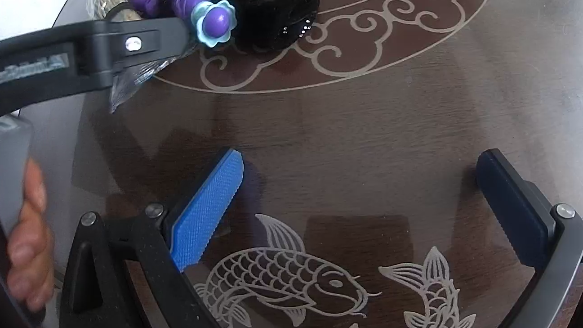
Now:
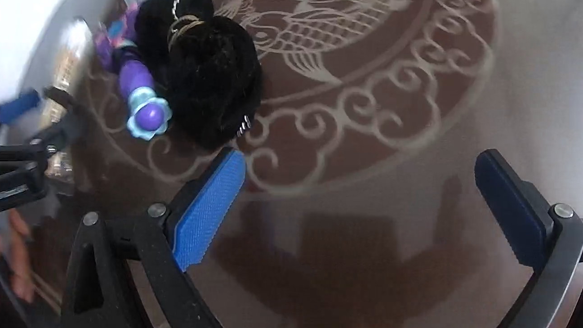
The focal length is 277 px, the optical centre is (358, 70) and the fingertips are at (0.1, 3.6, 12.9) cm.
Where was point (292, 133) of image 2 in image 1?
[349, 30]
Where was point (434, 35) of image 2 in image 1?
out of view
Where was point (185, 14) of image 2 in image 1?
out of view
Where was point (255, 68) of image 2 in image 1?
out of view
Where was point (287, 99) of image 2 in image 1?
[339, 9]
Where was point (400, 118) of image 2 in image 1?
[435, 13]
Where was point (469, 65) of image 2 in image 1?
out of view
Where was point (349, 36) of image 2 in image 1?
out of view
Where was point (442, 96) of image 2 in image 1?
out of view
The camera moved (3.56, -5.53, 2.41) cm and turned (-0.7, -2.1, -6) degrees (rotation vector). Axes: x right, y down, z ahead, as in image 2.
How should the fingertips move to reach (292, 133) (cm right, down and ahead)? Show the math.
In image 1: (349, 30)
Lens distortion: small
Corrected for the turn = (349, 30) rotated by (0.7, 2.1, 6) degrees = (364, 26)
Disparity in y = 26 - 133 = -107 px
Pixels from centre = 26 - 70 = -44 px
Depth = (focal length * move down - pixels from centre * move ahead) / disparity = (277 * (-5.53) - (-44) * 2.41) / (-107) = (-1531.81 - (-106.04)) / (-107) = -1425.77 / (-107) = 13.3 cm
Right of the camera: about -3.3 cm
Down from the camera: about 3.1 cm
Offset = (right, down, depth) - fingertips = (-3.3, 3.1, 13.3) - (0.1, 3.6, 12.9) = (-3.4, -0.5, 0.4) cm
Would closing now pinch that exact spot? maybe
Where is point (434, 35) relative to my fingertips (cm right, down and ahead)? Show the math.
In image 1: out of view, so can't triangulate
Estimated depth: about 17.0 cm
Right of the camera = (x - centre x) * depth / focal length = (434 - 358) * 17.0 / 277 = 4.7 cm
Down from the camera = (y - centre y) * depth / focal length = (35 - 70) * 17.0 / 277 = -2.1 cm
Offset = (right, down, depth) - fingertips = (4.7, -2.1, 17.0) - (0.1, 3.6, 12.9) = (4.6, -5.7, 4.1) cm
Would closing now pinch that exact spot? no
